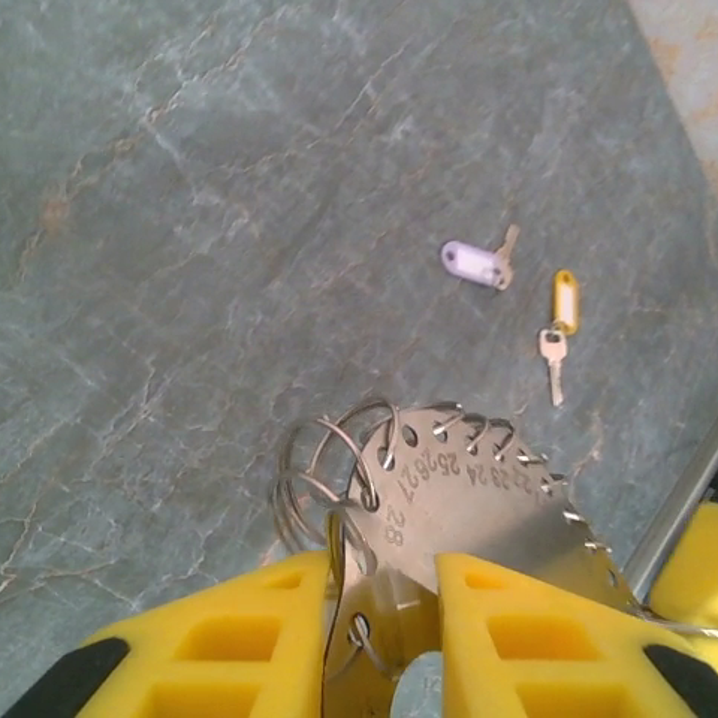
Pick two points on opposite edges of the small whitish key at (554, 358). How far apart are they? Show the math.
Physical size ≈ 5.1 cm
Endpoints: (550, 330), (561, 402)
Size in pixels = √((561 - 550)² + (402 - 330)²) = 73 px
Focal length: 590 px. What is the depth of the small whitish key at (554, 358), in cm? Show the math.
Depth = focal length · physical size / size in pixels = 590 · 5.1 / 73 = 41.2 cm
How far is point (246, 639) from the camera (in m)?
0.072
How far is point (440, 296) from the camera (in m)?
0.357
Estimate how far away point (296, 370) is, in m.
0.295
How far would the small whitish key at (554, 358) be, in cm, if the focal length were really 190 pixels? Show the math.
Depth = focal length · physical size / size in pixels = 190 · 5.1 / 73 = 13.3 cm
